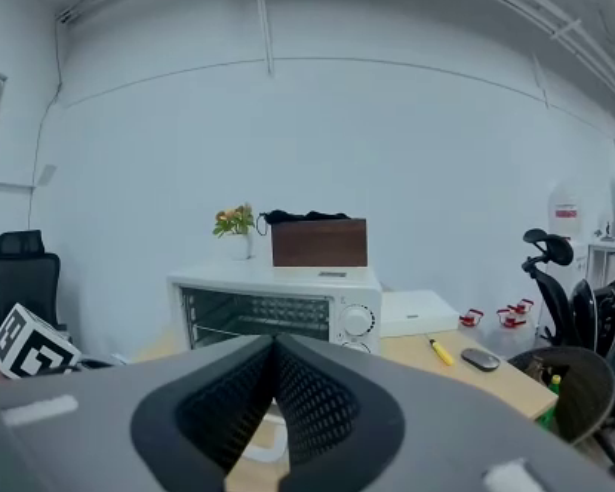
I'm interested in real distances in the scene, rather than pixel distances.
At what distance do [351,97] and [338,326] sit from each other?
1.359 m

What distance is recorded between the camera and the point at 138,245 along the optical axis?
1.142 metres

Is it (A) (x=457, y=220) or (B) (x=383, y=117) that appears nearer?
(B) (x=383, y=117)

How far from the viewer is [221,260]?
0.574m

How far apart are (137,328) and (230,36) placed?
2068 mm

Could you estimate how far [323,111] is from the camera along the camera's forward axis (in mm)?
1196

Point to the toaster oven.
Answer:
[283,298]

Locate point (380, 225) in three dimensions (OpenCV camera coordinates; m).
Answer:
(0.422, -0.112, 1.287)

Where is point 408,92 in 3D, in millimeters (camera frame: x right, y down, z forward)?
(694, -986, 1247)

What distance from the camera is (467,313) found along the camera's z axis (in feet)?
4.491

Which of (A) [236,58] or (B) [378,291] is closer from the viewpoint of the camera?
(B) [378,291]

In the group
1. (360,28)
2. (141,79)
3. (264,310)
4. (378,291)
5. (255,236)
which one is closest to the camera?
(378,291)

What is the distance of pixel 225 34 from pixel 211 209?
1.218 metres

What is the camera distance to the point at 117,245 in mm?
1124

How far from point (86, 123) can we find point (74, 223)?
29.11 inches

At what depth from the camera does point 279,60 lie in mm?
1132

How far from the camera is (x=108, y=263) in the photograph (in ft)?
3.696

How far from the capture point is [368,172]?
4.117 feet
